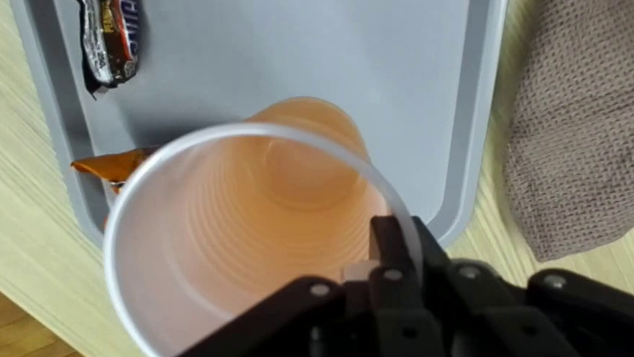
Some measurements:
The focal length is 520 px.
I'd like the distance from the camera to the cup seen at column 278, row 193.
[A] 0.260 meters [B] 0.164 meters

A

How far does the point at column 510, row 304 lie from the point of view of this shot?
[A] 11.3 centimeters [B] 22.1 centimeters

A

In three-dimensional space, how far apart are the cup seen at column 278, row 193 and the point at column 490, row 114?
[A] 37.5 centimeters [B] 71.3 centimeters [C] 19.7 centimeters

C

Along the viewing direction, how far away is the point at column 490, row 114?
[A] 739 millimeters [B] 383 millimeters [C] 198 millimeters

B

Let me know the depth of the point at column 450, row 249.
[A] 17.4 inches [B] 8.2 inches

A

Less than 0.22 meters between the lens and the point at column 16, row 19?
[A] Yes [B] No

B

